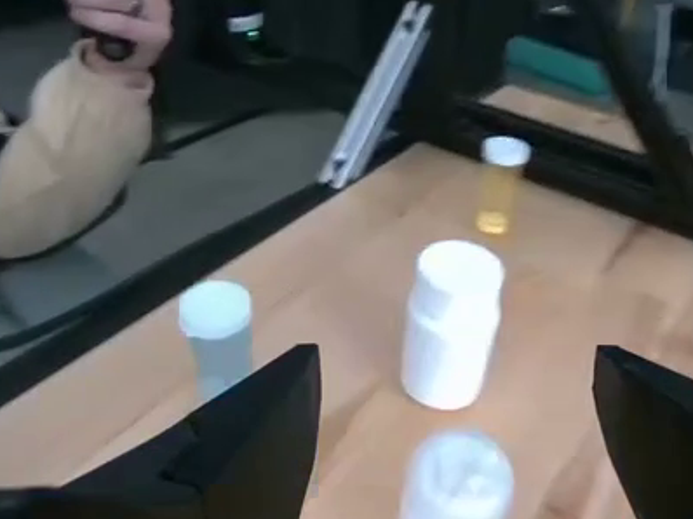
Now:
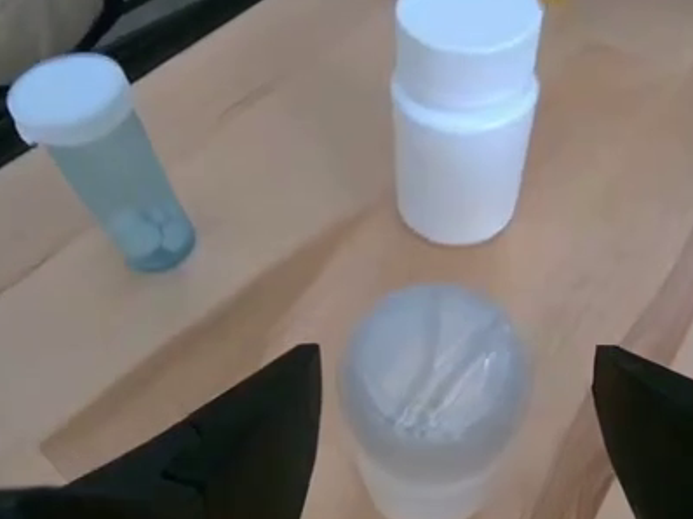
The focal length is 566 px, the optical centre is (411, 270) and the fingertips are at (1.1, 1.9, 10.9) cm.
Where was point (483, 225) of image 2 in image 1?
[461, 398]
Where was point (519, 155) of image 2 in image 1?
[487, 352]
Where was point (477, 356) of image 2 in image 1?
[484, 465]
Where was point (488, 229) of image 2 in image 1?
[464, 400]
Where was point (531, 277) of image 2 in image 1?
[495, 433]
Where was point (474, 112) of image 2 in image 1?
[462, 326]
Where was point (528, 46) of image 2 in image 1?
[495, 290]
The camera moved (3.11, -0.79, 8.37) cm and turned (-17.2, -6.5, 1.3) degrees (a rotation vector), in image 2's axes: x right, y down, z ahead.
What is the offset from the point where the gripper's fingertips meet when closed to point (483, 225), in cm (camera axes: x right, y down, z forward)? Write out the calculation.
Same point in image 1: (461, 398)
Lens distortion: small
Corrected for the turn = (461, 398) rotated by (17.2, 6.5, -1.3) degrees = (526, 224)
Parallax in x = 526 − 483 = 43 px
Pixels from centre = 526 − 411 = 115 px
Depth = (focal length × move right − pixels from centre × move ahead) ÷ parallax = (566 × 3.11 − 115 × 8.37) ÷ 43 = (1760.26 − 962.55) ÷ 43 = 797.71 ÷ 43 = 18.6 cm
Right of the camera = (x − centre x) × depth ÷ focal length = (483 − 411) × 18.6 ÷ 566 = 2.4 cm
Down from the camera = (y − centre y) × depth ÷ focal length = (225 − 270) × 18.6 ÷ 566 = -1.5 cm
From the fingertips = (right, down, depth) − fingertips = (2.4, -1.5, 18.6) − (1.1, 1.9, 10.9) = (1.3, -3.4, 7.7) cm
Between the fingers? no
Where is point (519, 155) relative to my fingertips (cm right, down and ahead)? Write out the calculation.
Same point in image 1: (487, 352)
Lens distortion: small
Corrected for the turn = (487, 352) rotated by (17.2, 6.5, -1.3) degrees = (554, 178)
Parallax in x = 554 − 519 = 35 px
Pixels from centre = 554 − 411 = 143 px
Depth = (focal length × move right − pixels from centre × move ahead) ÷ parallax = (566 × 3.11 − 143 × 8.37) ÷ 35 = (1760.26 − 1196.91) ÷ 35 = 563.35 ÷ 35 = 16.1 cm
Right of the camera = (x − centre x) × depth ÷ focal length = (519 − 411) × 16.1 ÷ 566 = 3.1 cm
Down from the camera = (y − centre y) × depth ÷ focal length = (155 − 270) × 16.1 ÷ 566 = -3.3 cm
From the fingertips = (right, down, depth) − fingertips = (3.1, -3.3, 16.1) − (1.1, 1.9, 10.9) = (2.0, -5.2, 5.2) cm
Between the fingers? no
